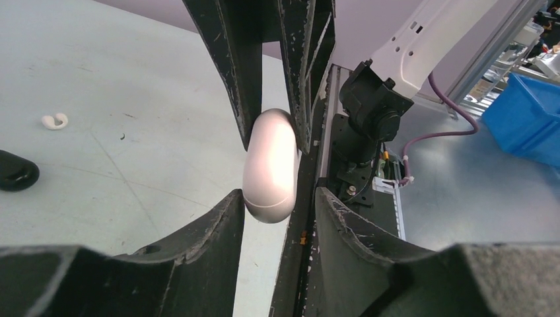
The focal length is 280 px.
depth of pixel [260, 144] ... 13.1 centimeters
depth of pixel [514, 49] ... 65.1 centimeters
depth of the black oval case at [16, 173] ... 30.0 centimeters
depth of pixel [78, 43] ... 51.9 centimeters
depth of pixel [20, 105] ... 38.9 centimeters
depth of pixel [78, 33] ... 54.1 centimeters
